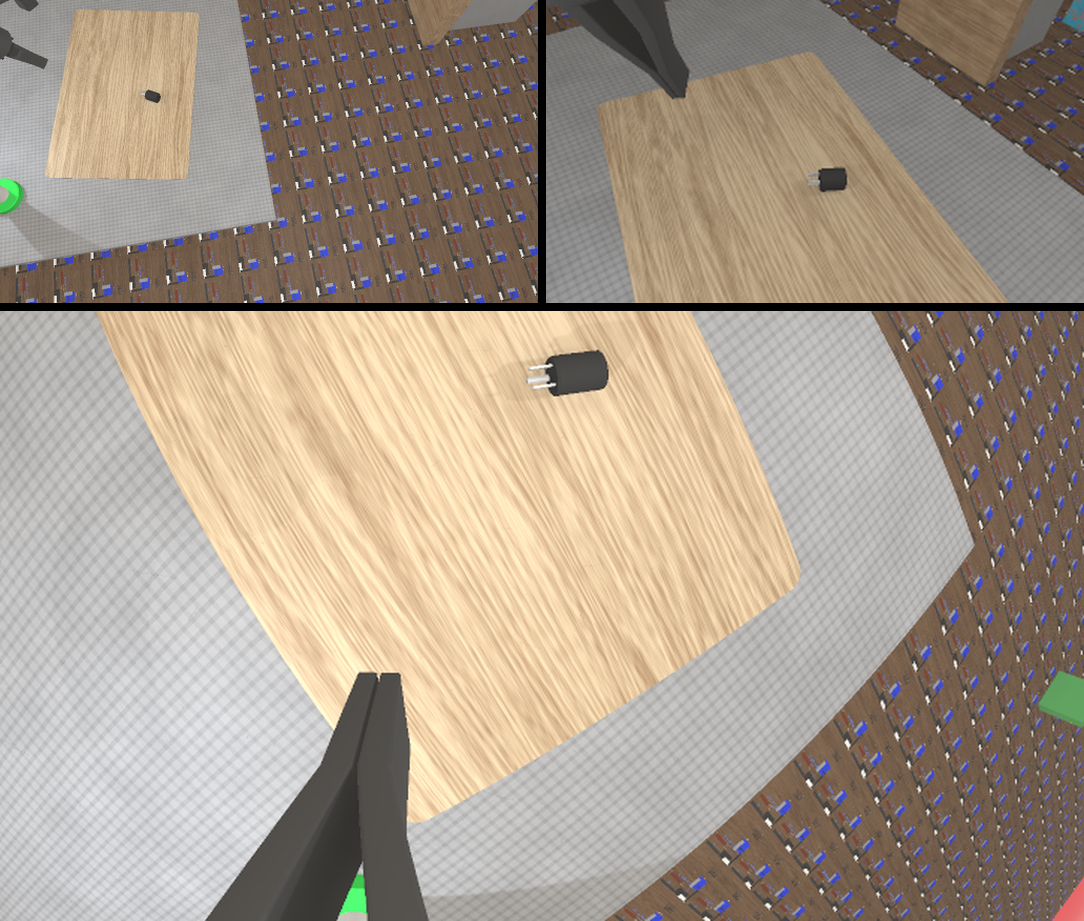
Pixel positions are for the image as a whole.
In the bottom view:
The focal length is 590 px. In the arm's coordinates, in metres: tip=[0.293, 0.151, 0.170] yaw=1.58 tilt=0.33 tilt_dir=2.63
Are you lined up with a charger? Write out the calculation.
Charger: at (572, 373)
Going straight down, the gripper lands at: (391, 550)
Gap right in the image: about 0.115 m
Gap up in the image: about 0.115 m
Image right, in the arm's axes = (cos(yaw), sin(yaw)) = (cos(1.58), sin(1.58)) = (-0.009, 1.000)
Image up, in the arm's axes = (-sin(yaw), cos(yaw)) = (-1.000, -0.009)
Move = gap right * image right + gap up * image up = 0.115 * (-0.009, 1.000) + 0.115 * (-1.000, -0.009) = (-0.116, 0.114) m
Goal = tip + move = (0.293, 0.151) + (-0.116, 0.114) = (0.177, 0.265) m
Length of the move = sqrt((-0.116)^2 + 0.114^2) = 0.163 m
Lined up (within 0.02 m)? 0.163 >= 0.02, so no
